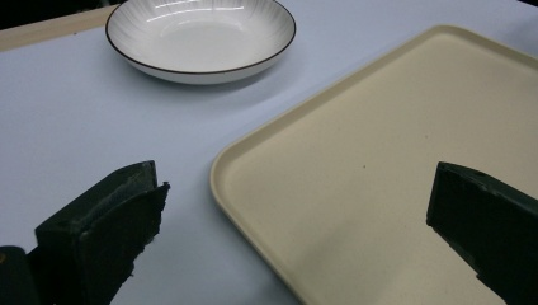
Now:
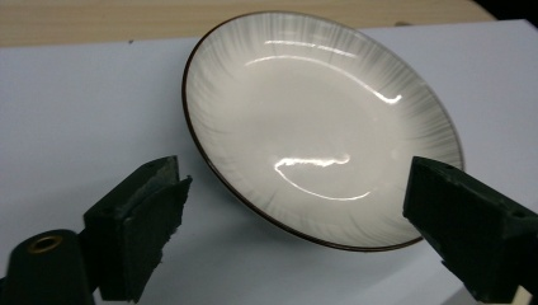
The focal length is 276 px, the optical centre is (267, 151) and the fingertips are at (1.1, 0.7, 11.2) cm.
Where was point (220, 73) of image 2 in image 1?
[134, 30]
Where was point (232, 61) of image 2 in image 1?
[140, 21]
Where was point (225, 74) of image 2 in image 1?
[138, 30]
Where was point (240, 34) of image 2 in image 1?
[141, 4]
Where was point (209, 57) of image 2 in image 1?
[123, 20]
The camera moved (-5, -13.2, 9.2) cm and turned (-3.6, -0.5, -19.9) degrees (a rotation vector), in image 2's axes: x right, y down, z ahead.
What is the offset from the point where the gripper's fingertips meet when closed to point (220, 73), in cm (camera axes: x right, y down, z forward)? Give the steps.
Match in image 1: (134, 30)
Lens distortion: small
Without the rotation = (134, 30) rotated by (3.6, 0.5, 19.9) degrees = (186, -30)
Parallax in y = -30 - 73 = -103 px
Pixels from centre = -30 - 151 = -181 px
Depth = (focal length * move down - pixels from centre * move ahead) / parallax = (276 * (-13.2) - (-181) * 9.2) / (-103) = (-3643.2 - (-1665.2)) / (-103) = -1978 / (-103) = 19.2 cm
Right of the camera = (x - centre x) * depth / focal length = (220 - 267) * 19.2 / 276 = -3.3 cm
Down from the camera = (y - centre y) * depth / focal length = (73 - 151) * 19.2 / 276 = -5.4 cm
From the fingertips = (right, down, depth) - fingertips = (-3.3, -5.4, 19.2) - (1.1, 0.7, 11.2) = (-4.4, -6.1, 8.0) cm
Would the fingertips close on that exact spot? no
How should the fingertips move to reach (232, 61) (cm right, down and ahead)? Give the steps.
Match in image 1: (140, 21)
Lens distortion: small
Without the rotation = (140, 21) rotated by (3.6, 0.5, 19.9) degrees = (195, -37)
Parallax in y = -37 - 61 = -98 px
Pixels from centre = -37 - 151 = -188 px
Depth = (focal length * move down - pixels from centre * move ahead) / parallax = (276 * (-13.2) - (-188) * 9.2) / (-98) = (-3643.2 - (-1729.6)) / (-98) = -1913.6 / (-98) = 19.5 cm
Right of the camera = (x - centre x) * depth / focal length = (232 - 267) * 19.5 / 276 = -2.5 cm
Down from the camera = (y - centre y) * depth / focal length = (61 - 151) * 19.5 / 276 = -6.4 cm
From the fingertips = (right, down, depth) - fingertips = (-2.5, -6.4, 19.5) - (1.1, 0.7, 11.2) = (-3.6, -7.1, 8.3) cm
Would the fingertips close on that exact spot? no
